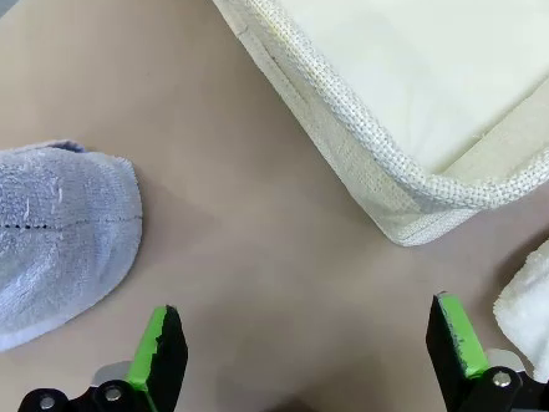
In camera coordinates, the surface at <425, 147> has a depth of 23.2cm.
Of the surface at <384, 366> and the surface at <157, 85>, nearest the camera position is the surface at <384, 366>.
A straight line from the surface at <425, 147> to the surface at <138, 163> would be 16.8cm long.
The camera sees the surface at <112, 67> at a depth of 27.7cm.
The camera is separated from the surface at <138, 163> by 26.7cm.
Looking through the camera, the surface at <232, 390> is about 24.6cm away.
